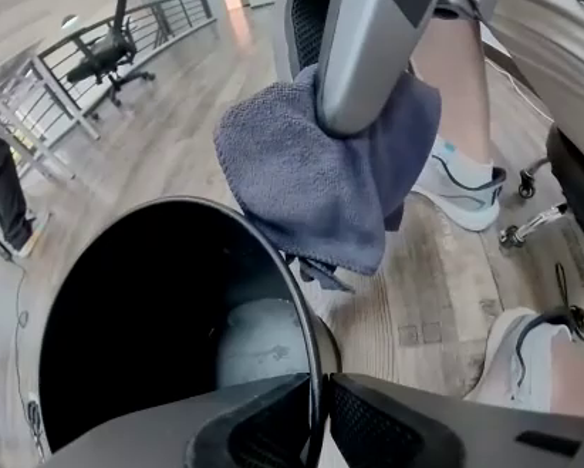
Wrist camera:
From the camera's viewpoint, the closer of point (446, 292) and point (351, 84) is point (351, 84).
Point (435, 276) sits 11.7 inches from the camera.
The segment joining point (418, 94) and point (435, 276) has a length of 11.5 inches.
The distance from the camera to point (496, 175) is 10.1 inches.
